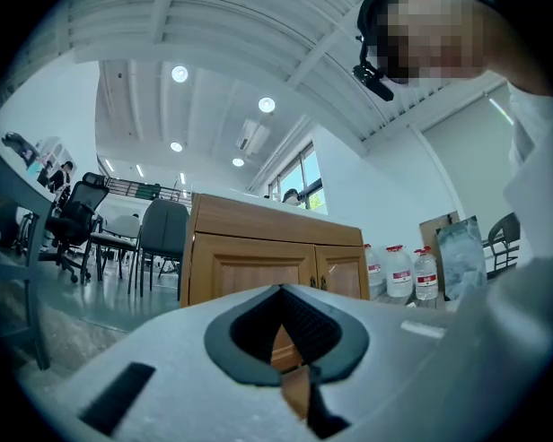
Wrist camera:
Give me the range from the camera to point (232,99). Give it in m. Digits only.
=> 3.86
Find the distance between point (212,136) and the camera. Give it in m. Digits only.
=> 5.52
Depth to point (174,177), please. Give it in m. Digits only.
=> 5.57
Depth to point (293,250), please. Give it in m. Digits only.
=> 0.30
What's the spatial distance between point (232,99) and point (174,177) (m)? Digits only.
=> 4.48
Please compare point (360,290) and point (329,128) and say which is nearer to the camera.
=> point (360,290)
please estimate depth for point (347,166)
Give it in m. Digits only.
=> 2.77
